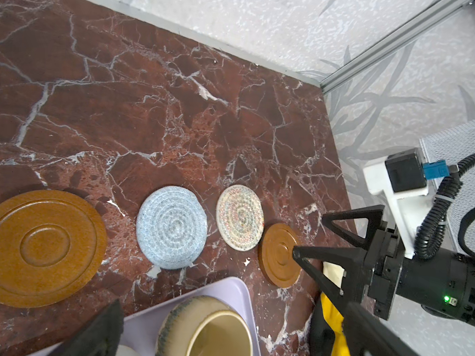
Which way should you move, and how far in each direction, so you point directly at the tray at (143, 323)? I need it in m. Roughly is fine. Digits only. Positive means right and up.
[-0.11, -0.18]
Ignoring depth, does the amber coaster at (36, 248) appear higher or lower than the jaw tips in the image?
higher
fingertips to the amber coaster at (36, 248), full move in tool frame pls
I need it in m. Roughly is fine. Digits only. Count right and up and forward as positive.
[-0.20, -0.07, 0.12]
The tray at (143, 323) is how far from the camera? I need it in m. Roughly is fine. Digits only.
0.28
